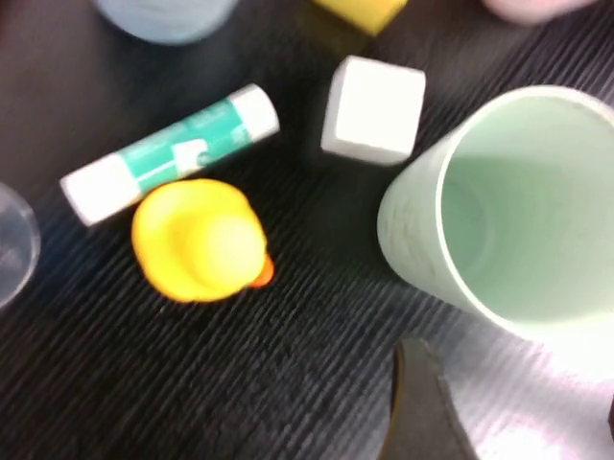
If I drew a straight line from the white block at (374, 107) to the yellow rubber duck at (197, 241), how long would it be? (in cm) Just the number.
8.7

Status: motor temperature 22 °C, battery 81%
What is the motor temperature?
22 °C

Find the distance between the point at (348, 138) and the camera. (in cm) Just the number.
23.0

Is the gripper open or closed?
Open

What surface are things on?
A dark, wood-grain surface

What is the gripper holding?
Nothing

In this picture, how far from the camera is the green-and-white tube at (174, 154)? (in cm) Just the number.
22.6

